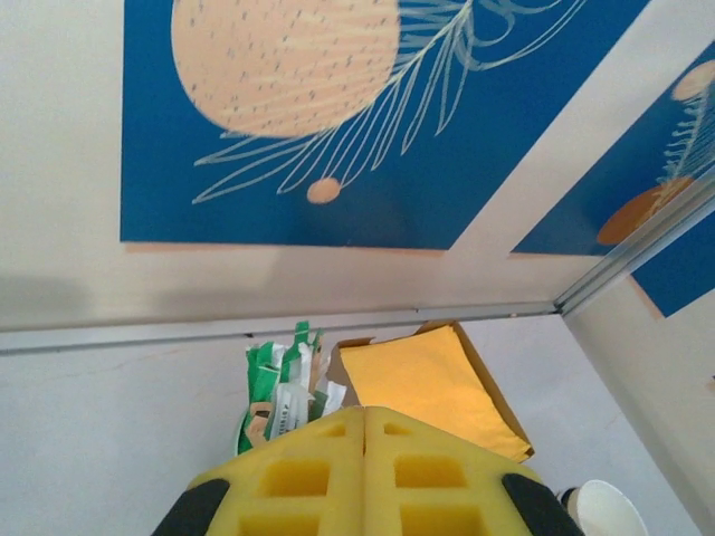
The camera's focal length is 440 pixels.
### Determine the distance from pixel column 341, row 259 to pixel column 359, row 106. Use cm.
22.4 cm

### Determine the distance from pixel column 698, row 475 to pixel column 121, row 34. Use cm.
96.2 cm

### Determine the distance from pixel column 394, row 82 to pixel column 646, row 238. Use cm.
62.2 cm

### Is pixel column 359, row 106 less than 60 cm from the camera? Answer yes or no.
Yes

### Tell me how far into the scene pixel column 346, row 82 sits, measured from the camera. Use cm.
36.6 cm

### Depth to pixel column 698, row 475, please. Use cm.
70.9 cm

